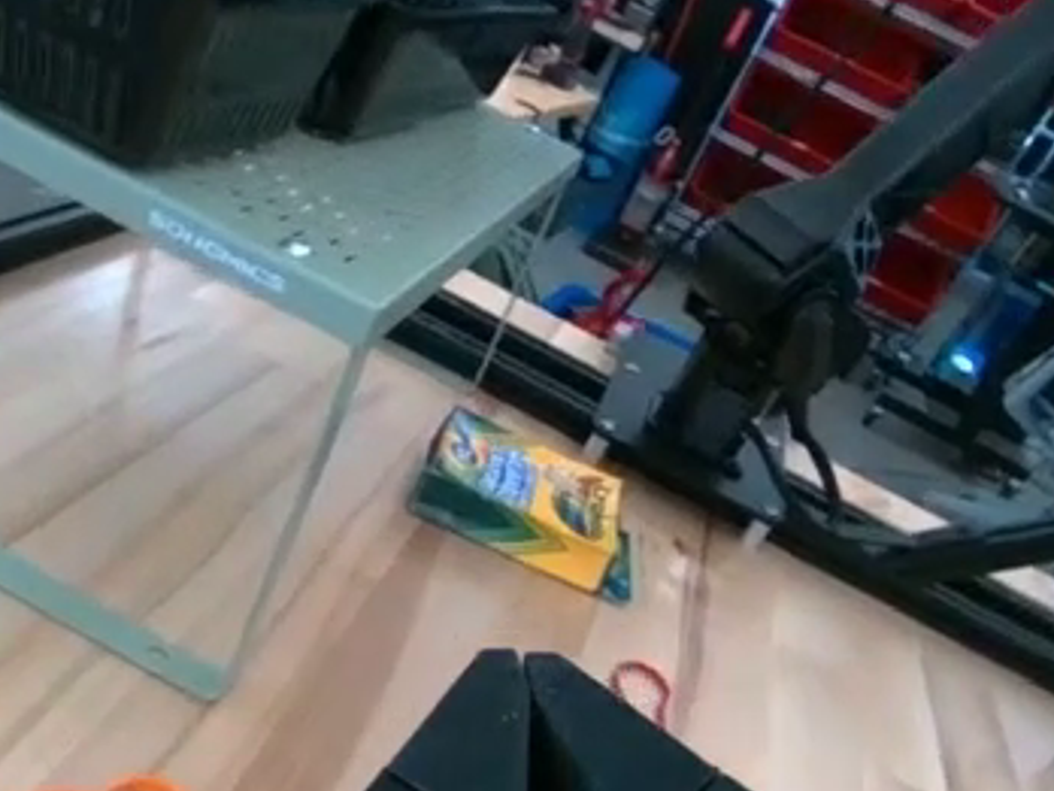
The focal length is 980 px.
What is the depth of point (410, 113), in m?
0.40
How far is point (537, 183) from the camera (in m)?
0.42
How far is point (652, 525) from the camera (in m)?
0.55
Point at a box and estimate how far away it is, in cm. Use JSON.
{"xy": [504, 492], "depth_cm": 46.7}
